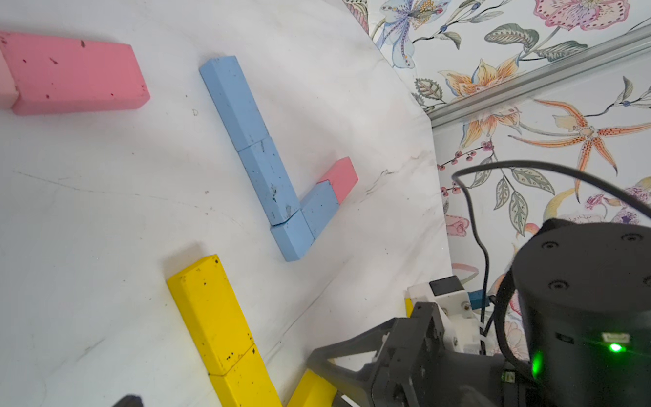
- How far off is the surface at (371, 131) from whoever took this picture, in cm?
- Somewhere near 48.4 cm.
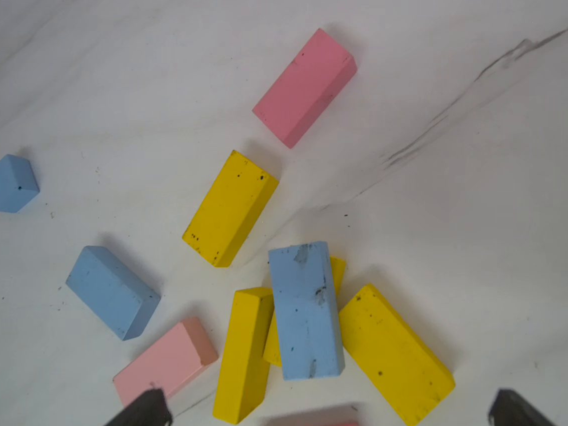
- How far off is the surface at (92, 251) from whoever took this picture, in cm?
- Somewhere near 24.2 cm.
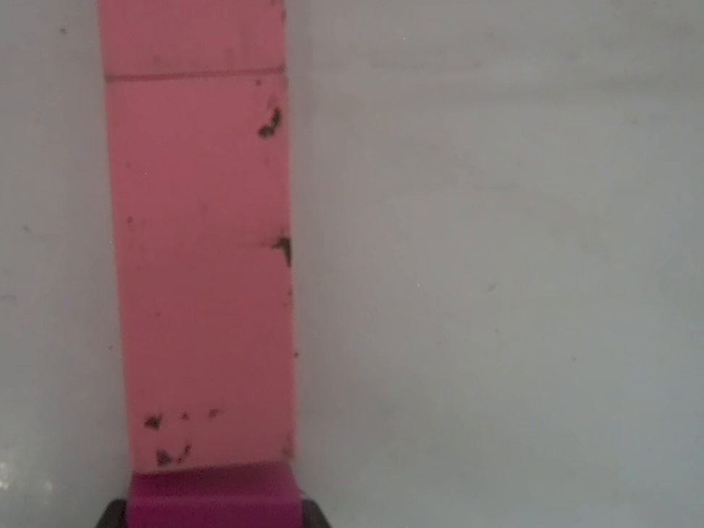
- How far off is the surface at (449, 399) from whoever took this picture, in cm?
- Somewhere near 10.8 cm.
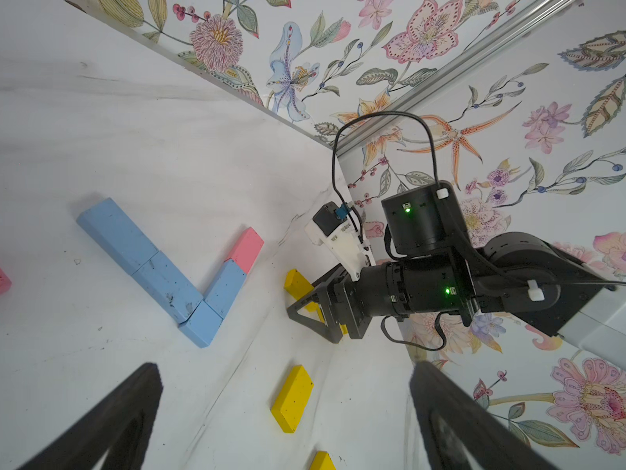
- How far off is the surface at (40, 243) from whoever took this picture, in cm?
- Somewhere near 17.6 cm.
